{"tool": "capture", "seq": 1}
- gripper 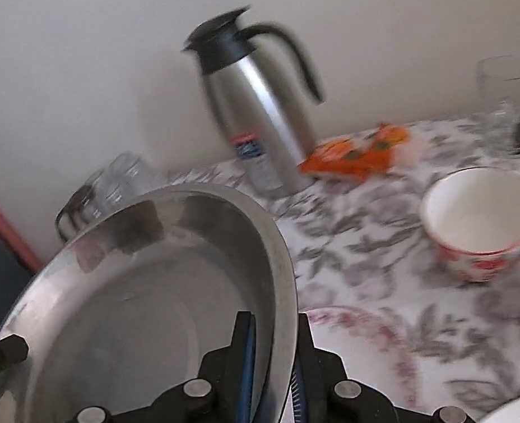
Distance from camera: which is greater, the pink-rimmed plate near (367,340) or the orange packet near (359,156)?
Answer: the orange packet
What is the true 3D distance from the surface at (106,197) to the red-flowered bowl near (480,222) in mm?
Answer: 628 millimetres
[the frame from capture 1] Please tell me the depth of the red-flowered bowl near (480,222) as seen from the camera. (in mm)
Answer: 316 millimetres
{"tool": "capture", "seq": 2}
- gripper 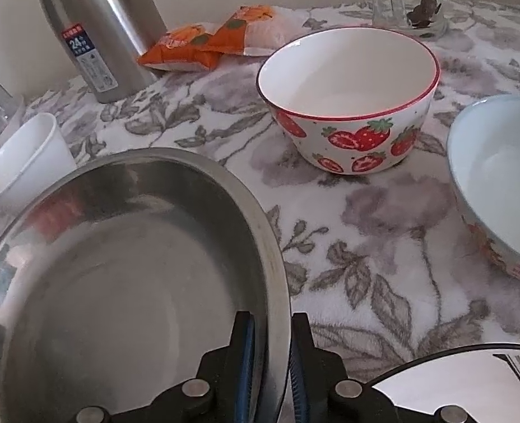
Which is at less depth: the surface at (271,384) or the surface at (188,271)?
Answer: the surface at (271,384)
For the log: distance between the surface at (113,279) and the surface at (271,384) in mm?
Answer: 122 millimetres
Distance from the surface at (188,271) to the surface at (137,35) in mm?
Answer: 315 millimetres
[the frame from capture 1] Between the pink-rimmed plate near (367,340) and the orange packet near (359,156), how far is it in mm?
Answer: 256 millimetres
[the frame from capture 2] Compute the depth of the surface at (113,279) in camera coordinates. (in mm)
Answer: 182 millimetres
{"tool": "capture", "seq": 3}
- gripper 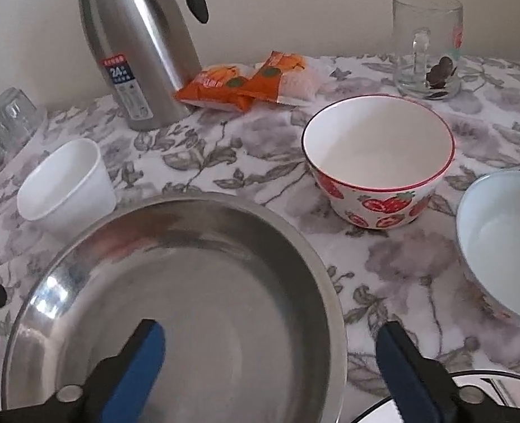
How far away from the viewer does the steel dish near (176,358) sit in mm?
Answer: 196 millimetres
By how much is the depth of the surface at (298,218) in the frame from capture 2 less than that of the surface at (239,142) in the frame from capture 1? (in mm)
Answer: 262 millimetres
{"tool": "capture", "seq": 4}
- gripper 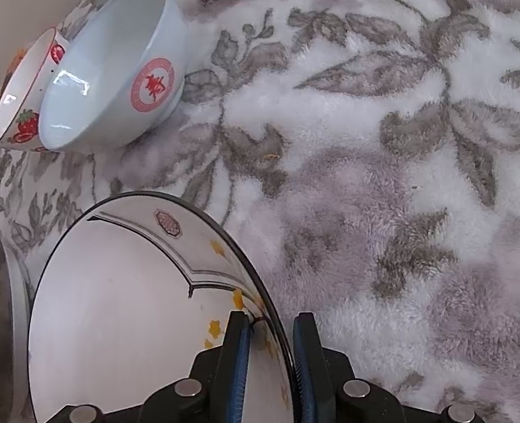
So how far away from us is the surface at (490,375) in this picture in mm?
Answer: 85 millimetres
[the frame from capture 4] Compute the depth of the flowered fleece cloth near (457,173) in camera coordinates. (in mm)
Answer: 108 millimetres
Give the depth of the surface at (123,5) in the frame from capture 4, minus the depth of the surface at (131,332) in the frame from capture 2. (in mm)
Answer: 25 millimetres
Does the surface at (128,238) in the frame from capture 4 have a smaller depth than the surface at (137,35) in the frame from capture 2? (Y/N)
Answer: Y
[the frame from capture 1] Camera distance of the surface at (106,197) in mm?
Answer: 636 millimetres
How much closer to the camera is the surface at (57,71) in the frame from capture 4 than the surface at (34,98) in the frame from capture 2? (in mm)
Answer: 370 millimetres
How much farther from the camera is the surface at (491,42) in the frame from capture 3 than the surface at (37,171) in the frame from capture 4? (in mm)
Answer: 122 millimetres
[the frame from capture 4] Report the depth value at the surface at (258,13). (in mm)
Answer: 181 millimetres
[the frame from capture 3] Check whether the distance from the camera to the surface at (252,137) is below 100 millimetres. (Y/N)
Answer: N
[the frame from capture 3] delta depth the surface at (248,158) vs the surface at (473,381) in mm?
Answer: 201 millimetres
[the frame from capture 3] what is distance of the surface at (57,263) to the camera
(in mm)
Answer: 232 millimetres
